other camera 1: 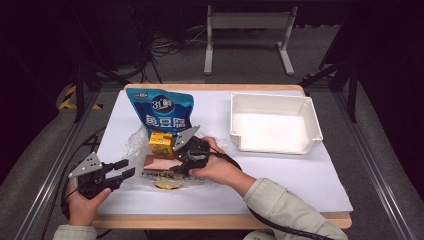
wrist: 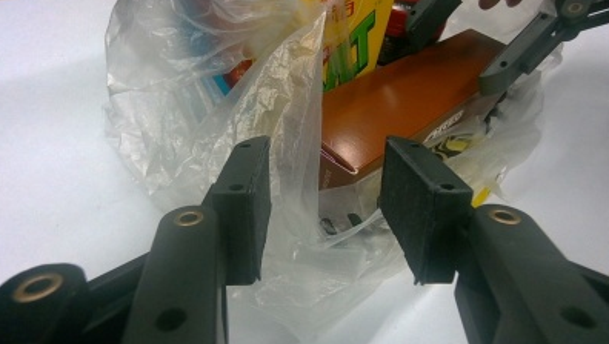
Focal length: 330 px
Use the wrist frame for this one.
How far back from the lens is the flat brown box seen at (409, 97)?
Depth: 17.7 centimetres.
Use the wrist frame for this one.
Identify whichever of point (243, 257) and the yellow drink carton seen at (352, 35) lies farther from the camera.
The yellow drink carton seen at (352, 35) is the more distant one.
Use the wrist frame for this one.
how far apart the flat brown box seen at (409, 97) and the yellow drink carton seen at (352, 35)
Around 4.4 centimetres, point to point.
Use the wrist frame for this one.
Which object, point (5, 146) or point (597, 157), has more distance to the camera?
I think point (597, 157).
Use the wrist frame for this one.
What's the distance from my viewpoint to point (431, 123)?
Around 16.6 centimetres.
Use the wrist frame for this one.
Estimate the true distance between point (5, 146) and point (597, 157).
41.3 centimetres or so.
